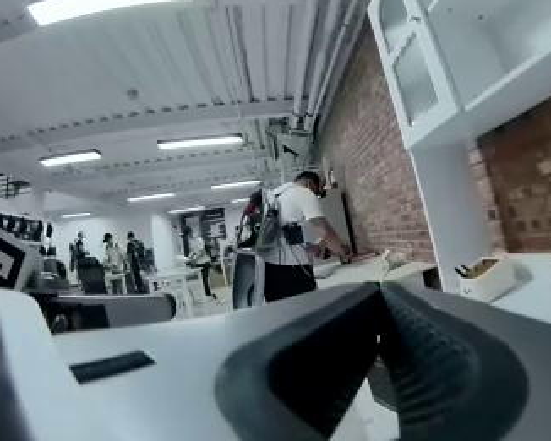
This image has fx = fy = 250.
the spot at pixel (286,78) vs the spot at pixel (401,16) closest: spot at pixel (401,16)
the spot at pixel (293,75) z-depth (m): 2.6
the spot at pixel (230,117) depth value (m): 3.2
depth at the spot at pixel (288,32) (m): 2.0
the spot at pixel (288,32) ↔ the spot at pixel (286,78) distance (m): 0.7
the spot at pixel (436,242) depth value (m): 0.7
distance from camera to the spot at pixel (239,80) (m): 2.7
